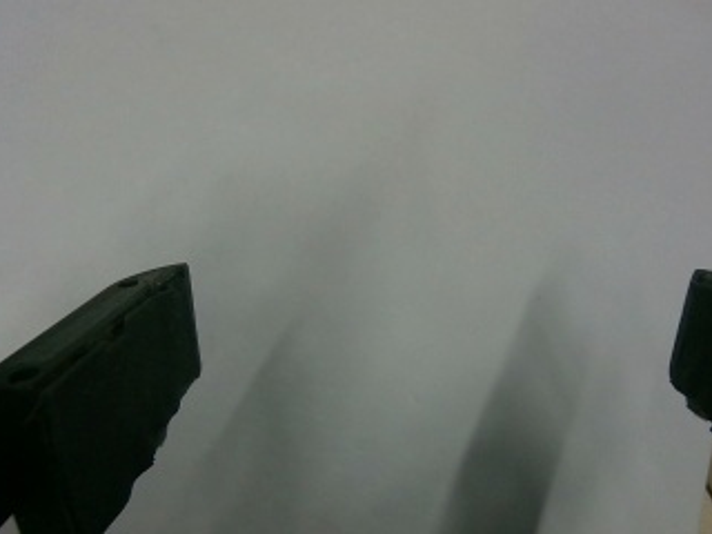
The estimated depth of the point at (274, 506) from the camera is 11 centimetres.
Measured point to point, the point at (666, 154) and the point at (564, 116) are 4 centimetres apart.
The segment joining the point at (274, 506) and the point at (383, 379) has a length of 4 centimetres.
The camera sees the point at (666, 154) at a depth of 16 centimetres.
